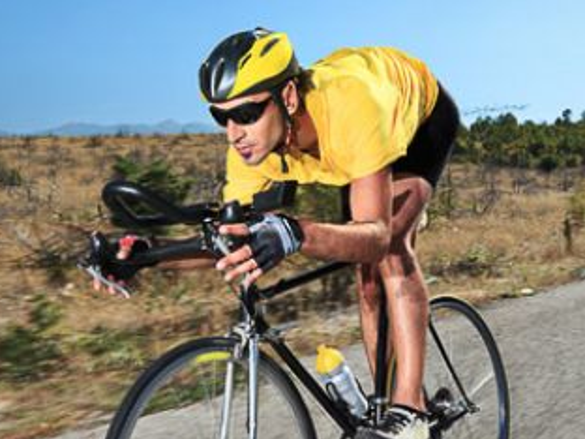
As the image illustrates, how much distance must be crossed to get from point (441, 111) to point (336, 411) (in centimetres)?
127

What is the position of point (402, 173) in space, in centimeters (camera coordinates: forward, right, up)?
(290, 42, 18)

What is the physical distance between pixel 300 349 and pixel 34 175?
87.8 ft

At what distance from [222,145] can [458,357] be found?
52753 mm

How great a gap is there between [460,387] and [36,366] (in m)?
3.31

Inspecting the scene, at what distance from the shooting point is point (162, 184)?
12526mm

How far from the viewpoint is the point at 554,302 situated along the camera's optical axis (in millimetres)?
7302

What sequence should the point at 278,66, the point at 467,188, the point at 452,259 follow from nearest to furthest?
the point at 278,66
the point at 452,259
the point at 467,188

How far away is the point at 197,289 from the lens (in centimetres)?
897

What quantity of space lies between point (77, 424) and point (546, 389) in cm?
263

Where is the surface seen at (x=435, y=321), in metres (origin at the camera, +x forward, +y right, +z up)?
(3.14, 0.59, -0.41)

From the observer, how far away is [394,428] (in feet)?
8.75

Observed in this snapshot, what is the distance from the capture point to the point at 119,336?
6.36 metres

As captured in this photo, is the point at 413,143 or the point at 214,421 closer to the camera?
the point at 214,421

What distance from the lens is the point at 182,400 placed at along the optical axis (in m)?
2.24

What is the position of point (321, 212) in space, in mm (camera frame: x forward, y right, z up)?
(10261, 406, 98)

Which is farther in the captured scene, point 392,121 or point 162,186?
point 162,186

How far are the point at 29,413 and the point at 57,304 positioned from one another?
10.6 ft

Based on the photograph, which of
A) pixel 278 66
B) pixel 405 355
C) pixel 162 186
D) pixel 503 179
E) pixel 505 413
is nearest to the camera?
pixel 278 66

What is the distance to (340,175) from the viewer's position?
253 cm

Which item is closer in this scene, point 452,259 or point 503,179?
point 452,259

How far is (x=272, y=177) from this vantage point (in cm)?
269

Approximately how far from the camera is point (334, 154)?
2.34 metres
